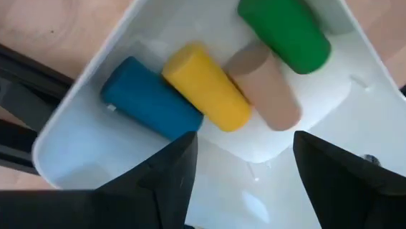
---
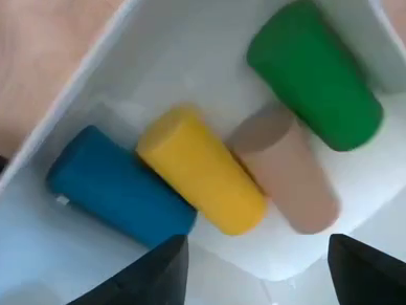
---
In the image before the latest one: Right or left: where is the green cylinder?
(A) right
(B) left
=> A
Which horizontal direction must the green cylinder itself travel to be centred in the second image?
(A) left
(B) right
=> A
